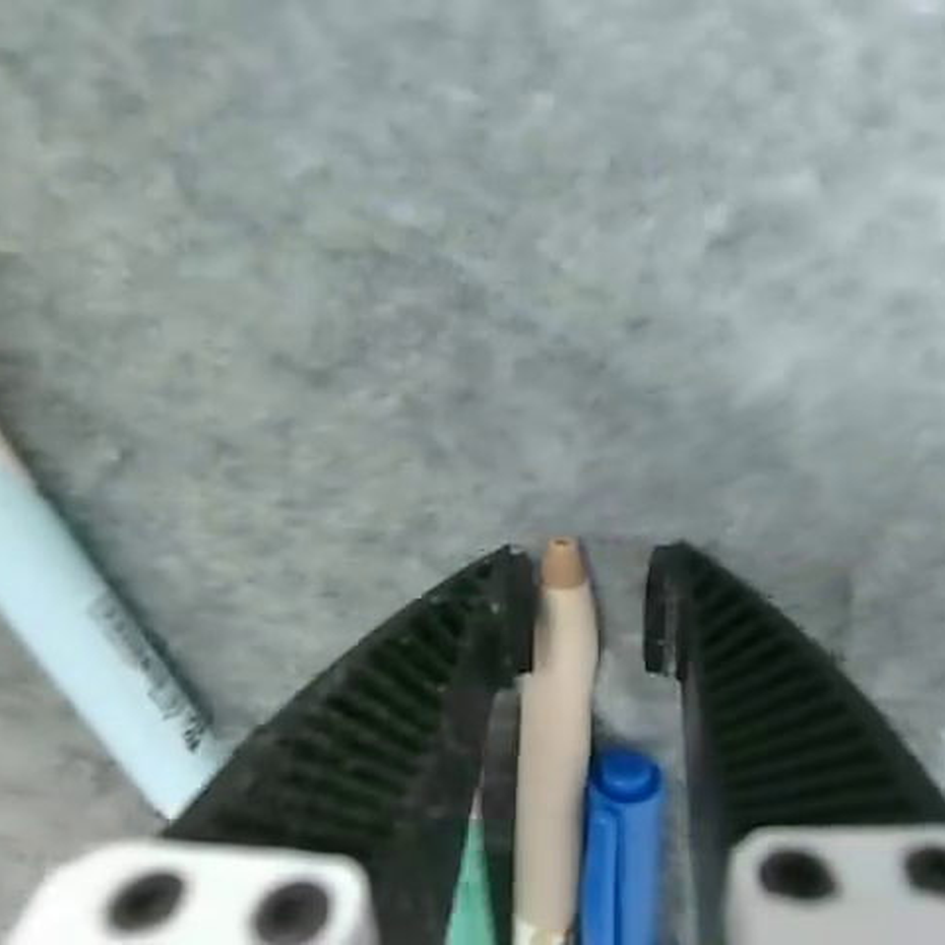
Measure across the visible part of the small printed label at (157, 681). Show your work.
Physical size ≈ 2.6 cm
Edge pixels: (99, 599), (201, 742)
Size in pixels = sqrt((201 - 99)^2 + (742 - 599)^2) = 176 px
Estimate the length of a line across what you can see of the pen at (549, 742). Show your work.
Physical size ≈ 1.1 cm
Edge pixels: (519, 740), (590, 745)
Size in pixels = sqrt((590 - 519)^2 + (745 - 740)^2) = 71 px
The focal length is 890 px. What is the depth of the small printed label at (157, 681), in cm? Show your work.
Distance = focal length * physical size / size in pixels = 890 * 2.6 / 176 = 13.1 cm
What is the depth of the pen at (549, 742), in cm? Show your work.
Distance = focal length * physical size / size in pixels = 890 * 1.1 / 71 = 13.8 cm
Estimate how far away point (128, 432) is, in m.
0.12
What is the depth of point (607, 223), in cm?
10.8
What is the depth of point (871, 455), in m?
0.12
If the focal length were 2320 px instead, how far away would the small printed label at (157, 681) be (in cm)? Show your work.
Distance = focal length * physical size / size in pixels = 2320 * 2.6 / 176 = 34.3 cm
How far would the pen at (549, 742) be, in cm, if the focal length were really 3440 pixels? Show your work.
Distance = focal length * physical size / size in pixels = 3440 * 1.1 / 71 = 53.3 cm
